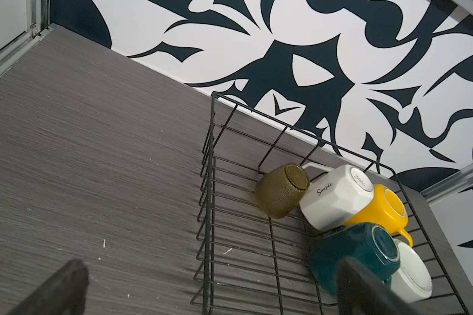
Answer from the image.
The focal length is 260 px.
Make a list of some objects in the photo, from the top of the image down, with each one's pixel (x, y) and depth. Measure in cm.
- olive brown cup: [281, 189]; 42.5 cm
- white cup: [331, 199]; 44.9 cm
- yellow mug: [385, 209]; 45.6 cm
- dark teal mug: [371, 244]; 36.0 cm
- white cup: [412, 282]; 39.3 cm

